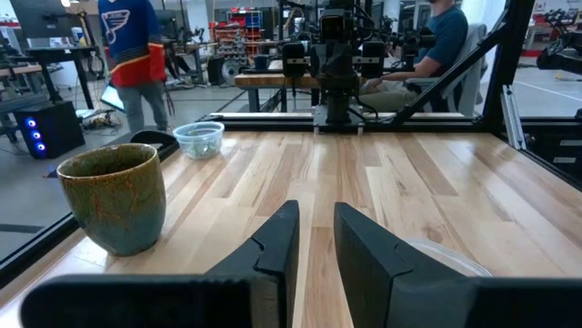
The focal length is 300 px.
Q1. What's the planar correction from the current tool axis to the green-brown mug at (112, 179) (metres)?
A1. left: 0.189 metres, down: 0.055 metres

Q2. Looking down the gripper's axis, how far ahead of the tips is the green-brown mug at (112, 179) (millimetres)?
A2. 170 millimetres

